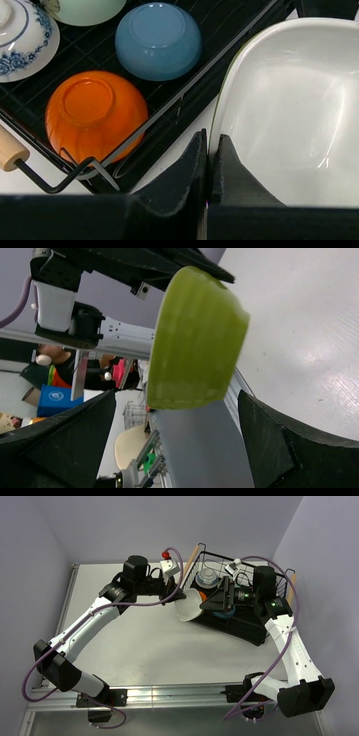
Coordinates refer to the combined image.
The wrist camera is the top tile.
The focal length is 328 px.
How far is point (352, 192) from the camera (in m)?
0.174
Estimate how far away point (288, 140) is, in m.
0.177
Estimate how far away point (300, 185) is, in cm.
18.2
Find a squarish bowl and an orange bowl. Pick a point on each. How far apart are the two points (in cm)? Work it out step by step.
Squarish bowl: at (330, 109), depth ≈ 17.4 cm
Orange bowl: at (96, 113), depth ≈ 34.7 cm
Gap in the image plane ≈ 19.5 cm
Depth gap = 34.7 - 17.4 = 17.3 cm
Distance = sqrt(gap in the image plane^2 + depth gap^2) = sqrt(19.5^2 + 17.3^2) = 26.1 cm
